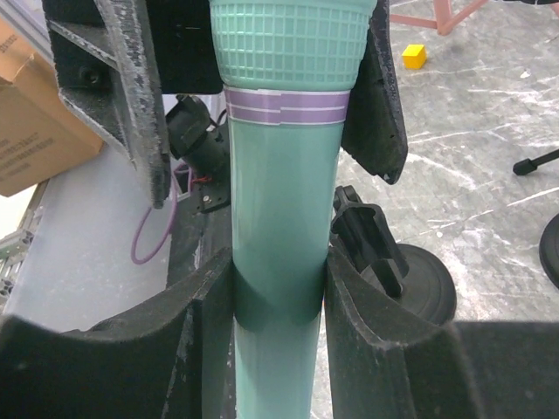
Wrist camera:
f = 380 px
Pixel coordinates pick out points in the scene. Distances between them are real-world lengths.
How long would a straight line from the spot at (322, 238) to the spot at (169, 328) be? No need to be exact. 62mm.
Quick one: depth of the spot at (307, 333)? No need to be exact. 131mm.
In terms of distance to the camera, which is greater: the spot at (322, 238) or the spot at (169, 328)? The spot at (322, 238).
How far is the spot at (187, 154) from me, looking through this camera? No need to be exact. 595mm.
